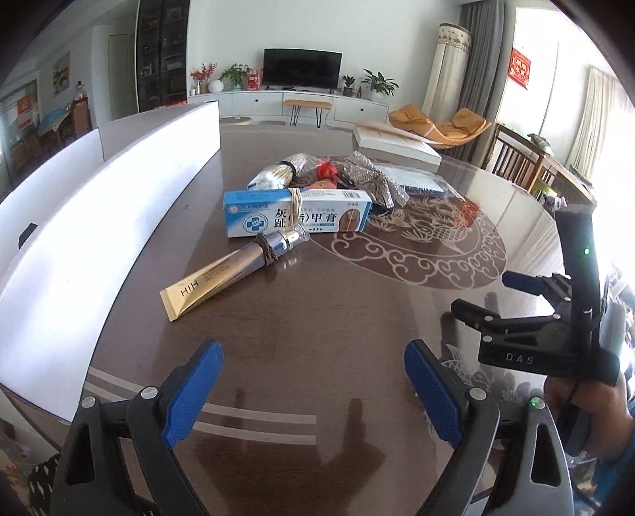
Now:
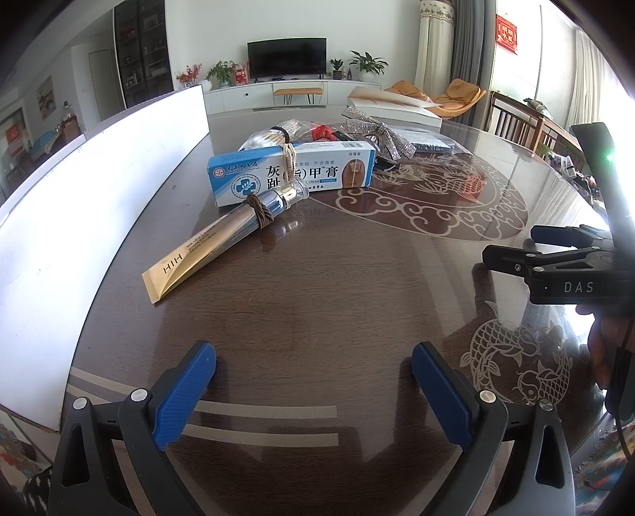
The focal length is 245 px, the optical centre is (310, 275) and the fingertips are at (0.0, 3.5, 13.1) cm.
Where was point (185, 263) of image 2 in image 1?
[201, 289]
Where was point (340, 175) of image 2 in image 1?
[338, 221]
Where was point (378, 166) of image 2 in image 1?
[373, 211]
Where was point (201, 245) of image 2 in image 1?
[215, 275]
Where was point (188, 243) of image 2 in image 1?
[203, 271]
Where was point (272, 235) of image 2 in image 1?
[274, 268]
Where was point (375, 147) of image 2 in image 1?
[371, 197]
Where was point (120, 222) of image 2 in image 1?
[136, 237]
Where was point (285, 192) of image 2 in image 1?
[289, 235]
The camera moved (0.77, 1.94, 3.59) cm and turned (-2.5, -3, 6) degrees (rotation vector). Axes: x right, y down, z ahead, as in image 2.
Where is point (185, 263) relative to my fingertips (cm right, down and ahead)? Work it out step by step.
Match in image 1: (201, 289)
Lens distortion: small
Corrected for the turn = (201, 289) rotated by (2.5, 3, -6) degrees = (218, 289)
Disparity in x = 218 - 185 = 33 px
Pixels from centre = 218 - 310 = -92 px
Depth = (focal length · move right - pixels from centre · move ahead) / disparity = (245 · 0.77 - (-92) · 3.59) / 33 = (188.65 - (-330.28)) / 33 = 518.93 / 33 = 15.7 cm
Right of the camera ≈ -8.8 cm
Down from the camera ≈ -0.9 cm
Offset = (right, down, depth) - fingertips = (-8.8, -0.9, 15.7) - (0.0, 3.5, 13.1) = (-8.8, -4.4, 2.6) cm
Would the fingertips close on that exact spot? no
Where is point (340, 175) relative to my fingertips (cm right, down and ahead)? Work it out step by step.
Match in image 1: (338, 221)
Lens distortion: too large to triangulate
Estimated depth ≈ 20.4 cm
Right of the camera ≈ 2.7 cm
Down from the camera ≈ -8.9 cm
Offset = (right, down, depth) - fingertips = (2.7, -8.9, 20.4) - (0.0, 3.5, 13.1) = (2.7, -12.4, 7.3) cm
Would the fingertips close on that exact spot? no
